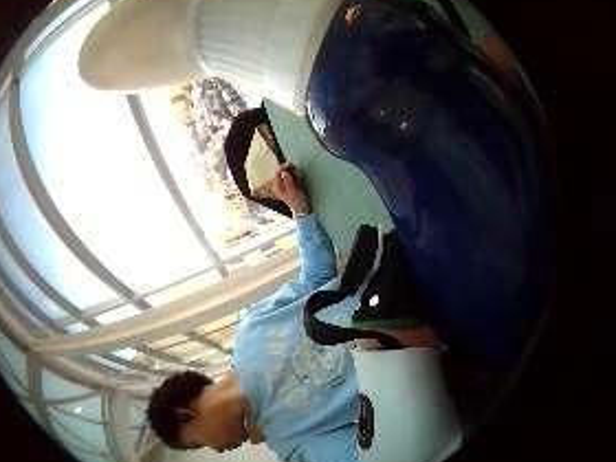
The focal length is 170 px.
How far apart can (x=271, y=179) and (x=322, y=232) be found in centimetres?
33.9

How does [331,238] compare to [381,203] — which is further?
[331,238]

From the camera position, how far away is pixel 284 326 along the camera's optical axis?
0.435 meters

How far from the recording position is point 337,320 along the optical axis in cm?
40.5

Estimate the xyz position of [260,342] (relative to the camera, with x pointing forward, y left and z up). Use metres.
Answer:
(0.417, 0.118, -0.316)

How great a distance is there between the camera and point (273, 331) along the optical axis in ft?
1.420

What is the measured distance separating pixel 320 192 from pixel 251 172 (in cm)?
40.7

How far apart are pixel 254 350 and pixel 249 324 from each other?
91mm

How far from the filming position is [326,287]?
476 millimetres

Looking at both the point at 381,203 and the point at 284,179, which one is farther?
the point at 284,179

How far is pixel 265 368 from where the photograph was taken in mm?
353

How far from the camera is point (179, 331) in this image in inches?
47.81

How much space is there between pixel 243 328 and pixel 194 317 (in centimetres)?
123.4

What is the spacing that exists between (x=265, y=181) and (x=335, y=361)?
64.2 cm

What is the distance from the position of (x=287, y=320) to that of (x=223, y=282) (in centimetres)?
131.6

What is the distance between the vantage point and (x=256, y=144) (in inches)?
23.42

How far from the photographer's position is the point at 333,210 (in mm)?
370

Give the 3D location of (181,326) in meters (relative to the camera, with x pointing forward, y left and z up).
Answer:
(1.208, 1.147, -0.962)

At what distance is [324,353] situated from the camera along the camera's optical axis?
349 mm

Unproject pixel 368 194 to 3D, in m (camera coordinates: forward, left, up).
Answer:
(0.266, -0.097, 0.056)
